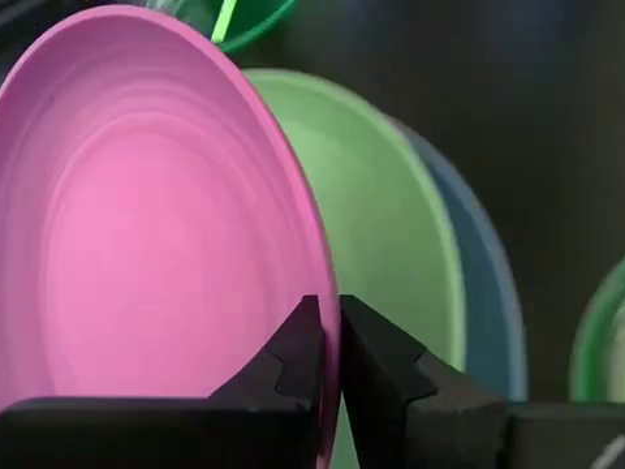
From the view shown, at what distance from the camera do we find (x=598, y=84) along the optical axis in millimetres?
195

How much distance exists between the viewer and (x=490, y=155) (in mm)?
200

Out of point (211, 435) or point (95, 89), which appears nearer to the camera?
point (211, 435)

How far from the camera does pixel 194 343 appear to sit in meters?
0.137

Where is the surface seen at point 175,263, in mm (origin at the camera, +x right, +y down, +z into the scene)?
(-47, 10, 141)

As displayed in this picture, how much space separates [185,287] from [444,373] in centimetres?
9.7

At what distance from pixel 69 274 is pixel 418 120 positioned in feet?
0.588

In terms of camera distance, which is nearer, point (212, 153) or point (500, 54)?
point (212, 153)

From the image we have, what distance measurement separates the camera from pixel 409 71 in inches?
9.29

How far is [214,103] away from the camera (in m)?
0.123

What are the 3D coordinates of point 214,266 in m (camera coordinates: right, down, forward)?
(-0.032, 0.010, 0.134)

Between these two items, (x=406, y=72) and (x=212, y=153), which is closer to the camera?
(x=212, y=153)

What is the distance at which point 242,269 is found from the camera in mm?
129

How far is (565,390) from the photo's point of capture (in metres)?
0.155

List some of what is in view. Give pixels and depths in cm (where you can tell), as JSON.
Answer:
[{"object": "purple plate", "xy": [134, 248], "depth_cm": 14.8}, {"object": "green plate", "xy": [382, 222]}]

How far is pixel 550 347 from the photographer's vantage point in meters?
0.162

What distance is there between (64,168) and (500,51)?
21.3 centimetres

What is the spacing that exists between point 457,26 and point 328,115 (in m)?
0.104
